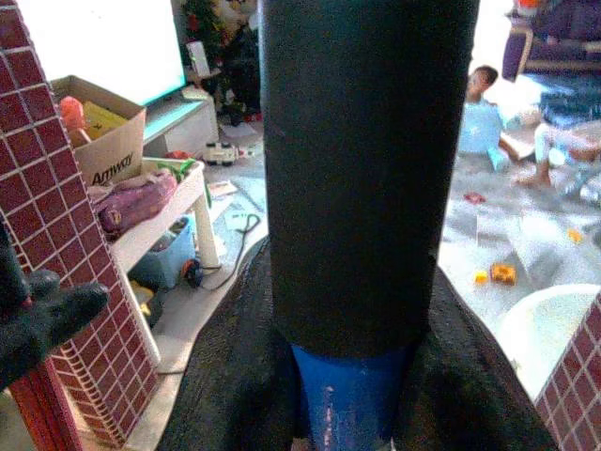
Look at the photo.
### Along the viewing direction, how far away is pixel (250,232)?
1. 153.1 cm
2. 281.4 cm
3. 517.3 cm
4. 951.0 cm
1

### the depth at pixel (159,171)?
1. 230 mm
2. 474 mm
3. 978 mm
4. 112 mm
3

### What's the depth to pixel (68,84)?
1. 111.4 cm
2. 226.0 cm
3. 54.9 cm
1

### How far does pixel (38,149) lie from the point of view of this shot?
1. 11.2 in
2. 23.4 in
2

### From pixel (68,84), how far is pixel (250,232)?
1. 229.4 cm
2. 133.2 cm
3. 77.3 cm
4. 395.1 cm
3

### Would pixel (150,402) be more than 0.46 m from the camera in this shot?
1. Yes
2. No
1

